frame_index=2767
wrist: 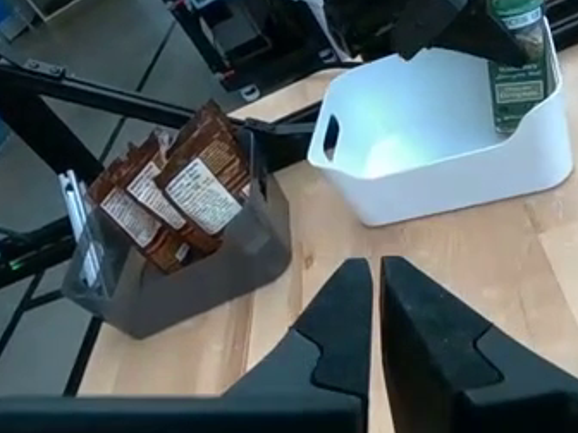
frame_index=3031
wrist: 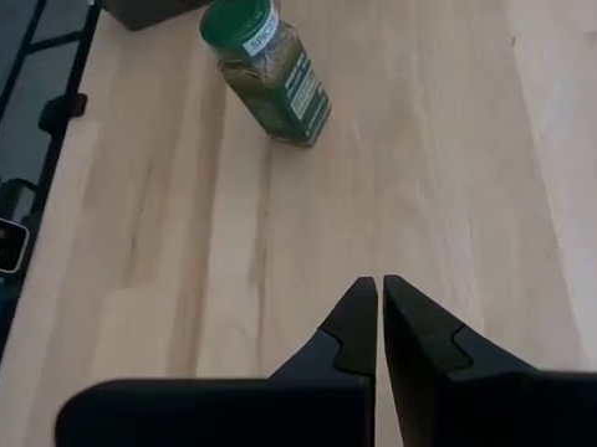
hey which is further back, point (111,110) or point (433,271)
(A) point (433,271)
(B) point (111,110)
B
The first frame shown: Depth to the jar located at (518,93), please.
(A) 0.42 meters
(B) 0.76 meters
A
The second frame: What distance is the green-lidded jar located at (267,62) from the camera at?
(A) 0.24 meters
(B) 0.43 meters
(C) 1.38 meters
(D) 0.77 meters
A
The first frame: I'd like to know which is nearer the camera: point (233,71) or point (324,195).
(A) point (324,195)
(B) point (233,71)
A
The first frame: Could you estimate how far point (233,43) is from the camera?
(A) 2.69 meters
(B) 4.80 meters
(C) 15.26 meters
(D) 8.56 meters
A
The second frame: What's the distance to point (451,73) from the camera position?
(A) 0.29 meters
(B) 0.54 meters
A
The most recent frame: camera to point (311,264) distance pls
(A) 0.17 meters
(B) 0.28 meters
B
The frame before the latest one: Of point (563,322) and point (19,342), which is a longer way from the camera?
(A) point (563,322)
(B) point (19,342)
B
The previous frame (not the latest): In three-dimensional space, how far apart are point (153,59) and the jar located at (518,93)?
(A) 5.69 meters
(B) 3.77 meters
B
